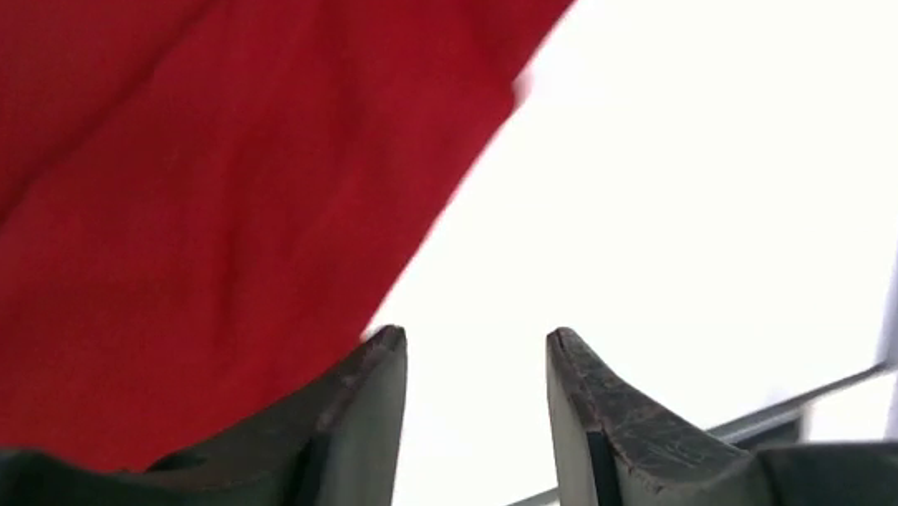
### Robot, how far are your fingertips from the cloth at [246, 65] (millimetres)?
Distance is 152 millimeters.

